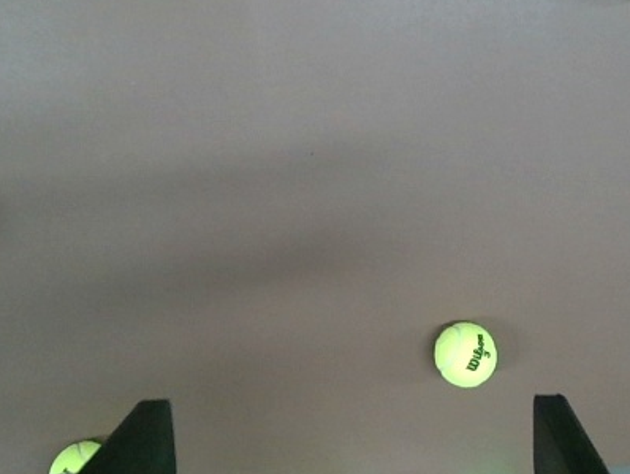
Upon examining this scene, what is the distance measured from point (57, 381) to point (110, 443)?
694 millimetres

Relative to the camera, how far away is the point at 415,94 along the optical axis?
2.043ft

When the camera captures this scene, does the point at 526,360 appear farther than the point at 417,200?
Yes

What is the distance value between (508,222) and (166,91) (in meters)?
0.391

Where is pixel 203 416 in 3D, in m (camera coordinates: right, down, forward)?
(-0.129, 0.211, 0.770)

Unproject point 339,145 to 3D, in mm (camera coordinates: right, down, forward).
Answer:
(27, -98, 649)

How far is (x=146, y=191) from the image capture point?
691 mm

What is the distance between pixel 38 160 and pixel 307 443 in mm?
444

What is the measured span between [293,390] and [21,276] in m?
0.334

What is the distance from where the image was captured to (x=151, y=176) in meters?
0.685

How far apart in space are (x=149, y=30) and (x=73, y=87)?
0.103 m

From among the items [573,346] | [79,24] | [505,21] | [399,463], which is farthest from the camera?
[399,463]

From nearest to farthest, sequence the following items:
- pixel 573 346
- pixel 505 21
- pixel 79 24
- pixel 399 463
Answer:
1. pixel 505 21
2. pixel 79 24
3. pixel 573 346
4. pixel 399 463

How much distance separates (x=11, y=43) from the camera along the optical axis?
0.657 metres

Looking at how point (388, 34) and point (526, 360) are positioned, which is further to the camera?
point (526, 360)

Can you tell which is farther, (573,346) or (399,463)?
(399,463)

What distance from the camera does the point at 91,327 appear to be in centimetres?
75.0

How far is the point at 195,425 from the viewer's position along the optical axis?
2.543 feet

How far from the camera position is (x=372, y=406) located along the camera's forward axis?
29.22 inches

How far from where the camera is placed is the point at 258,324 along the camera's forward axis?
2.378 feet

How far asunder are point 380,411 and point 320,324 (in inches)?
5.19

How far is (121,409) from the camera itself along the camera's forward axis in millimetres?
779

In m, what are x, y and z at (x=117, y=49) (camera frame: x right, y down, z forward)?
(-0.202, -0.194, 0.646)
